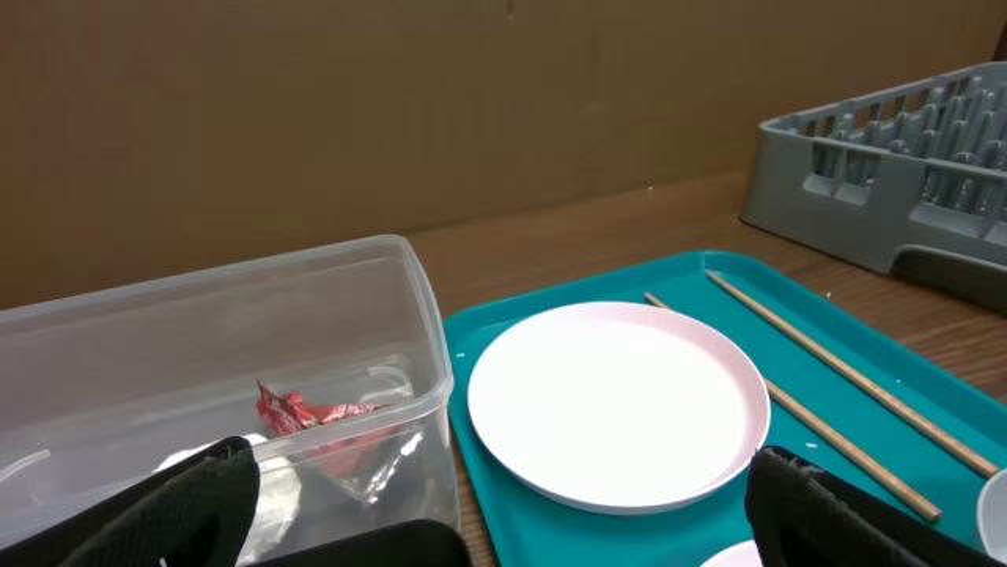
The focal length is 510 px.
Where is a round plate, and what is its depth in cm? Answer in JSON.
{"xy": [620, 399], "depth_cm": 34.1}
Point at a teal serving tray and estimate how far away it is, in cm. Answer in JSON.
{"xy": [546, 534], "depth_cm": 26.7}
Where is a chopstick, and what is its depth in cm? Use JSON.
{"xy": [970, 457], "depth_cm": 27.8}
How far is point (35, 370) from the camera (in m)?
0.326
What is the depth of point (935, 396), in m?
0.320
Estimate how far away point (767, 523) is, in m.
0.089
